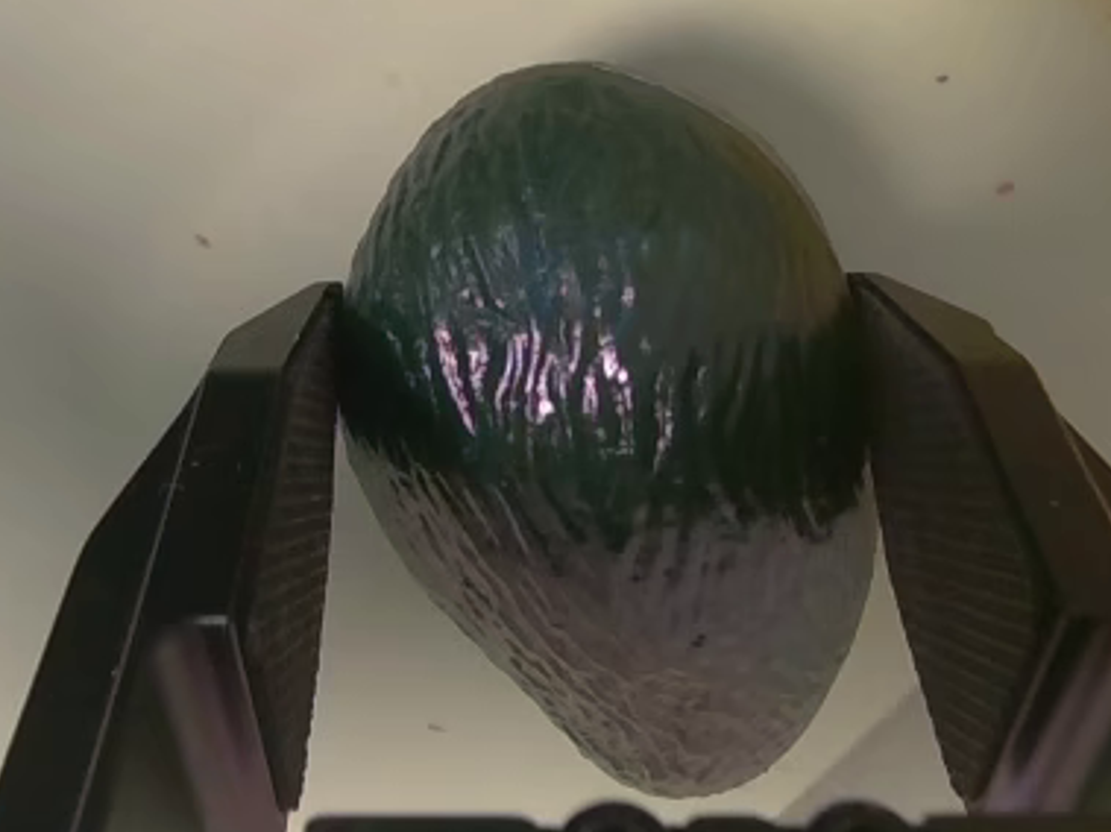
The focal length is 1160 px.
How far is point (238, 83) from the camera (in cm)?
15.3
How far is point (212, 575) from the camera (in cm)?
8.5
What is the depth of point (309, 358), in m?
0.113
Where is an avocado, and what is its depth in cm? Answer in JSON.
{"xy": [602, 335], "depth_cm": 10.8}
